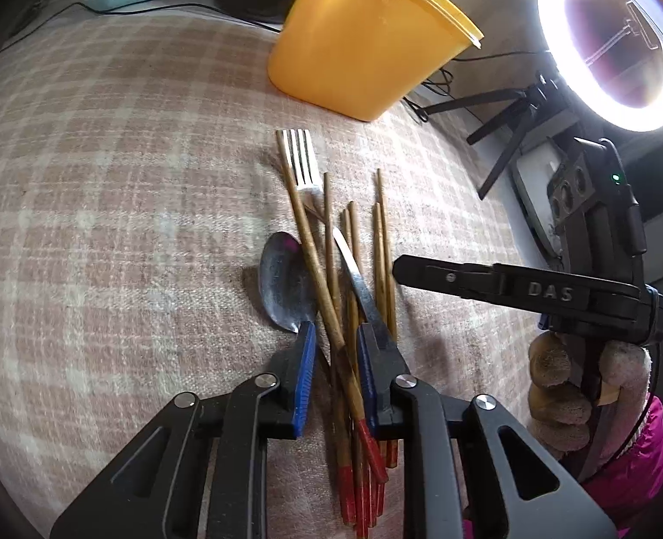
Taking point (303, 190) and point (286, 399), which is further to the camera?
point (303, 190)

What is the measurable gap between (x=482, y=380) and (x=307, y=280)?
0.649 ft

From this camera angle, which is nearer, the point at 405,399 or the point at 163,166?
the point at 405,399

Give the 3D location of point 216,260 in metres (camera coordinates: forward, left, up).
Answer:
(0.125, 0.058, 0.004)

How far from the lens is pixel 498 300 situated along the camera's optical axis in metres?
0.105

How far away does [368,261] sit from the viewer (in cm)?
17.6

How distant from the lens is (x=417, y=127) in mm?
290

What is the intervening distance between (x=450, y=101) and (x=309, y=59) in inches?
9.24

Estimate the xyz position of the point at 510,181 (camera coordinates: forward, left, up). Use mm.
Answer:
(473, -400, 195)

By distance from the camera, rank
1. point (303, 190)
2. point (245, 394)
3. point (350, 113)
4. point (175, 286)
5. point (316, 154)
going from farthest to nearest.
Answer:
point (350, 113)
point (316, 154)
point (303, 190)
point (175, 286)
point (245, 394)

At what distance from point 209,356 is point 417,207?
20.1 centimetres

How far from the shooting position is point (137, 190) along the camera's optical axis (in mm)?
109

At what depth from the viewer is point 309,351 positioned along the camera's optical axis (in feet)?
0.318

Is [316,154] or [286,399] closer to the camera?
[286,399]

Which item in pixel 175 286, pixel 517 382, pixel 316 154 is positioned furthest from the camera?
pixel 517 382

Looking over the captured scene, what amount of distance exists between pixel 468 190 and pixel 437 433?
1.082ft

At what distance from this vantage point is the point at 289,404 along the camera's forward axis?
0.071 meters

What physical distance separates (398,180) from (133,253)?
21.0cm

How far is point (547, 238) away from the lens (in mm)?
434

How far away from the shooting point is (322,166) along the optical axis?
0.180m

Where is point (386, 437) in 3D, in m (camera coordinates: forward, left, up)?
(0.065, -0.016, -0.049)

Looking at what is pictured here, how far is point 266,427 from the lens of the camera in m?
0.063

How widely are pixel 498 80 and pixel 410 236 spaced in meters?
0.580
